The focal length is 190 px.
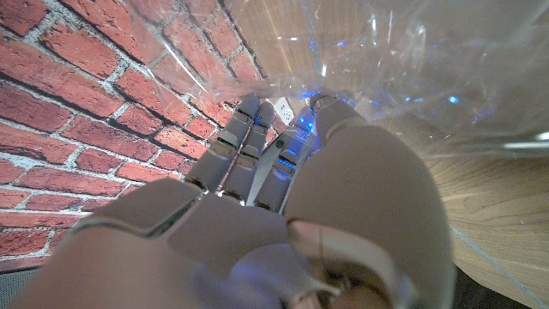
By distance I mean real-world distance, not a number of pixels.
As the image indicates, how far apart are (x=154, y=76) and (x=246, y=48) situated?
232 mm

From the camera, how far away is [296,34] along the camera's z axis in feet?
0.894

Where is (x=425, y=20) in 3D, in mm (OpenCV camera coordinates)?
(96, -84, 123)

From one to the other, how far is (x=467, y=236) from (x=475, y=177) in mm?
180

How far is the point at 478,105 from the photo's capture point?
0.136 meters

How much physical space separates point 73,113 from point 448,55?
555 millimetres

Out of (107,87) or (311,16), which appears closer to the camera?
(311,16)

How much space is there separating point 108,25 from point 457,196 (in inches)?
22.64

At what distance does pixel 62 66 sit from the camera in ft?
1.027

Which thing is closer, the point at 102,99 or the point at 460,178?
the point at 460,178

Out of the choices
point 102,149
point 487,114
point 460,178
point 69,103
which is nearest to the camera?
point 487,114

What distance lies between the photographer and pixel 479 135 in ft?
0.504

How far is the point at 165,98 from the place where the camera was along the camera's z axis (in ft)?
1.497

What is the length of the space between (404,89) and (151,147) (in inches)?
22.47

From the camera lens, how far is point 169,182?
72 millimetres

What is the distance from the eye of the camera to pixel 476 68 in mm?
120

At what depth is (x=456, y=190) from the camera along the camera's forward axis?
0.780ft

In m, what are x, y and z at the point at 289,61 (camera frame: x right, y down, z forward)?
(0.023, -0.177, 0.368)

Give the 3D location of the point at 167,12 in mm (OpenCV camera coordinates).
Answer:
(-204, -255, 355)

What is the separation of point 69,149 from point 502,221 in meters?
0.712

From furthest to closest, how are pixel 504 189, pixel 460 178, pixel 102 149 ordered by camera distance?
1. pixel 102 149
2. pixel 460 178
3. pixel 504 189

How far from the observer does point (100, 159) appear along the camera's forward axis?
1.485 ft

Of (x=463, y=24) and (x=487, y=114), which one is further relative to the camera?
(x=487, y=114)
